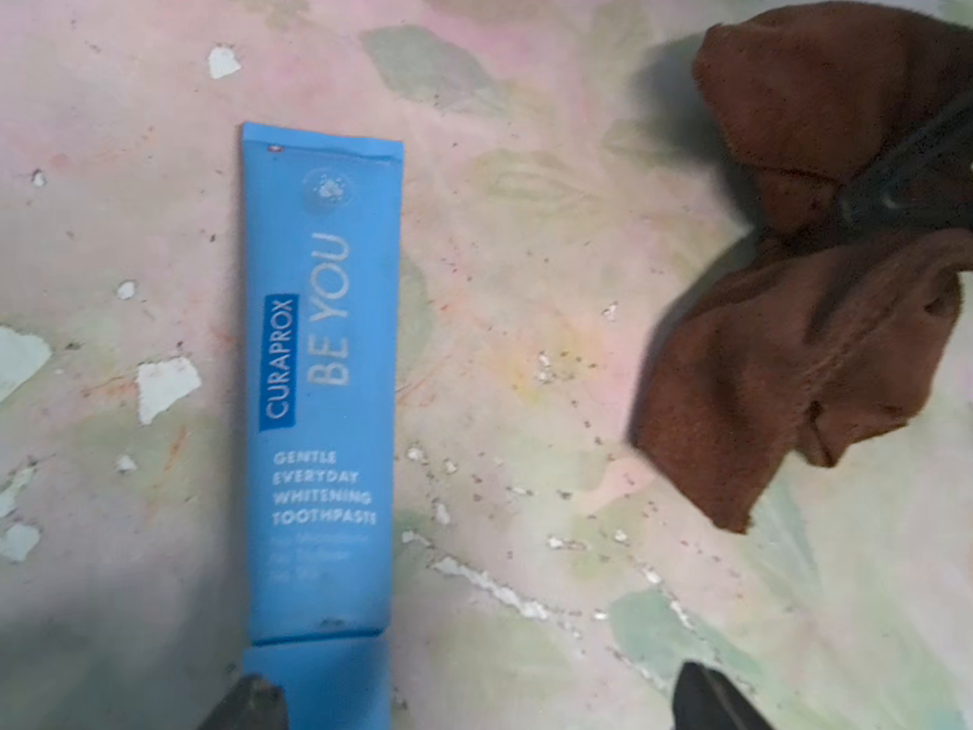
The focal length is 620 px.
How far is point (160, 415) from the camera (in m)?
0.143
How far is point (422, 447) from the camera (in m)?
0.159
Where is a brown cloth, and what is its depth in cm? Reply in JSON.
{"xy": [801, 361], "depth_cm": 16.5}
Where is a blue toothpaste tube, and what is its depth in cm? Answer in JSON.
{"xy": [323, 185], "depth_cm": 15.9}
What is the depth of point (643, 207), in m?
0.209
